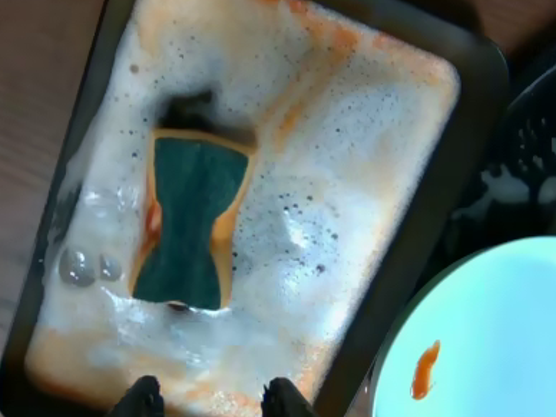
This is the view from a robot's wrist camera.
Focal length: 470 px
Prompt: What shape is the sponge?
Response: Hourglass, narrow in the middle

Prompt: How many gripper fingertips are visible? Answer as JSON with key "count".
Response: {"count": 2}

Prompt: What's the spatial distance between the green-yellow sponge at (187,224) and the thing at (353,122)? Answer in a sentence.
Response: It comes to 0.104 m.

Prompt: Longest visible extent of the green-yellow sponge at (187,224)? Tell me briefly.
Response: Maybe 0.090 m.

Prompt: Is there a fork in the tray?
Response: No, there's no fork.

Prompt: How much is the width of the green-yellow sponge at (187,224)? Tell me briefly.
Response: Roughly 0.046 m.

